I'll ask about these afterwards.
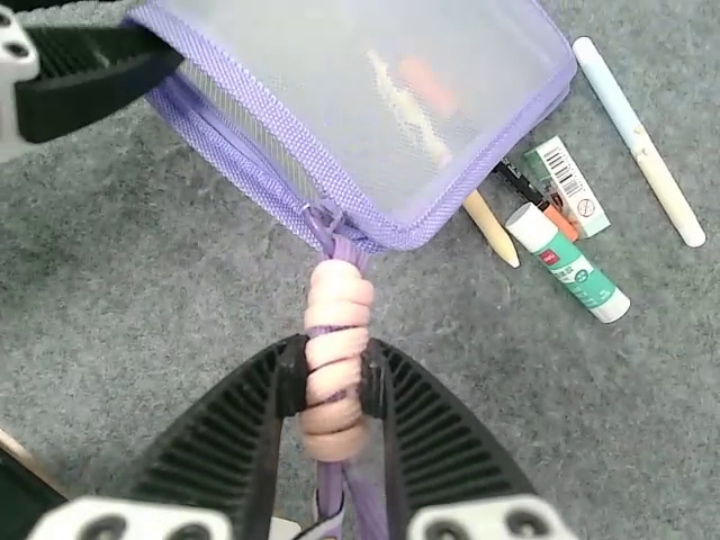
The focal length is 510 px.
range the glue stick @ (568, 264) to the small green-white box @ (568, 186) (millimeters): 44
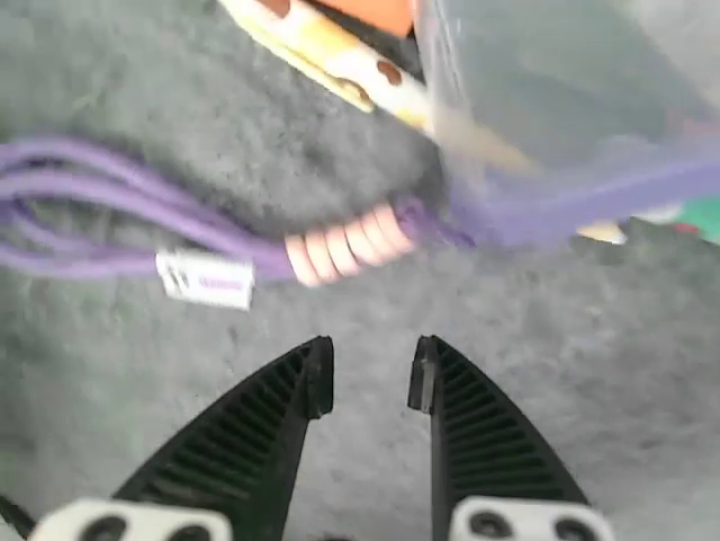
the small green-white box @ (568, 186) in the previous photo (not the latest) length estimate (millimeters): 59
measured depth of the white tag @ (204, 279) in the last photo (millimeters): 172
